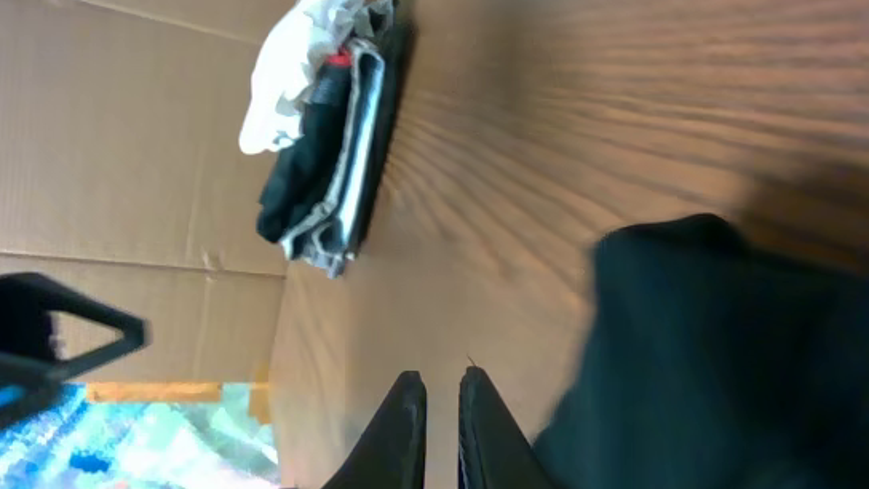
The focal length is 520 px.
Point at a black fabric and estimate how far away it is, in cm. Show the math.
Location: (307, 160)
Endpoints: (271, 242), (349, 69)
Size in the image = sqrt((349 - 271)**2 + (242 - 69)**2) = 190 px
Real size ~ 18.8 cm
Depth = focal length * real size / size in the image = 520 * 18.8 / 190 = 51.5 cm
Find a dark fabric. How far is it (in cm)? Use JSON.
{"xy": [761, 395], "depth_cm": 10.0}
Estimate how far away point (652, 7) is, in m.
0.20
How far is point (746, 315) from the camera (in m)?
0.11
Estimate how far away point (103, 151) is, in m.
0.79
